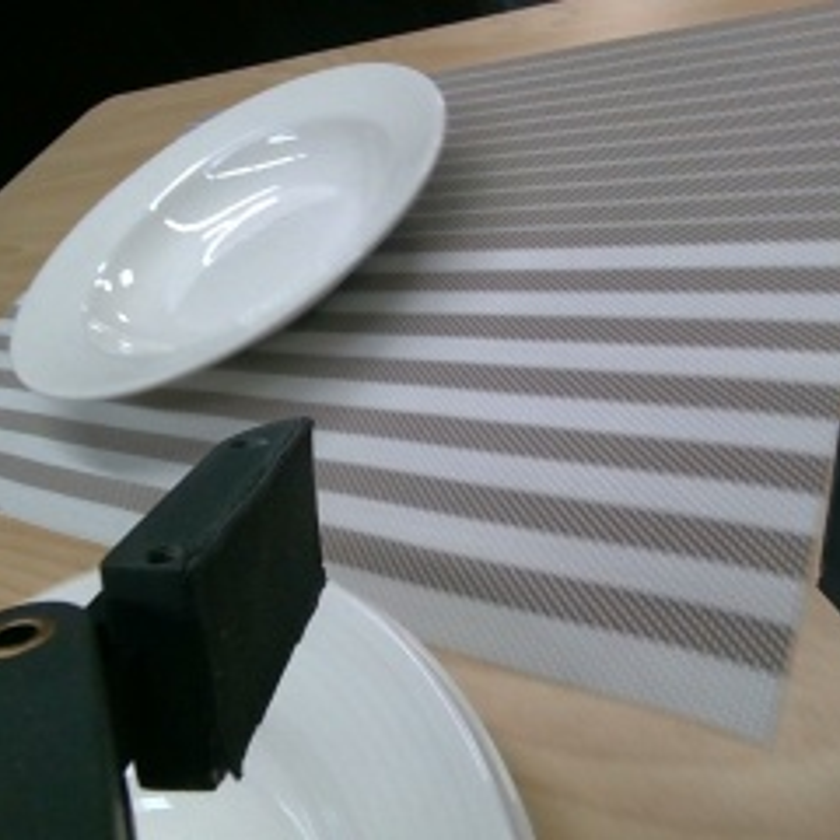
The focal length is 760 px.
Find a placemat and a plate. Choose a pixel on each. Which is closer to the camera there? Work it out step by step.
Placemat: at (565, 376), depth ≈ 23.9 cm
Plate: at (250, 215), depth ≈ 37.5 cm
Comparison: 23.9 < 37.5
Answer: placemat
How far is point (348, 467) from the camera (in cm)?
25.0
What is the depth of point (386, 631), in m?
0.139
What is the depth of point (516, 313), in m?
0.266
